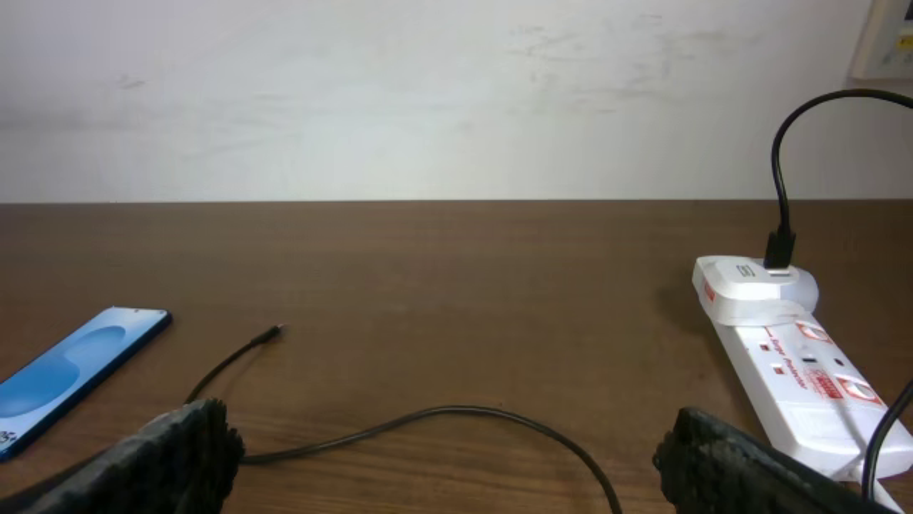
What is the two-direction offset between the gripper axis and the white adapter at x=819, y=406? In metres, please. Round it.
0.22 metres to the right and 0.12 metres down
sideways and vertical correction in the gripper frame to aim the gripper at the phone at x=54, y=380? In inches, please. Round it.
12 inches to the left and 7 inches down
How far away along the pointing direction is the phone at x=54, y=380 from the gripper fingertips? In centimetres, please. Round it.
21 centimetres
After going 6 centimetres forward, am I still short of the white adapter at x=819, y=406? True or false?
True
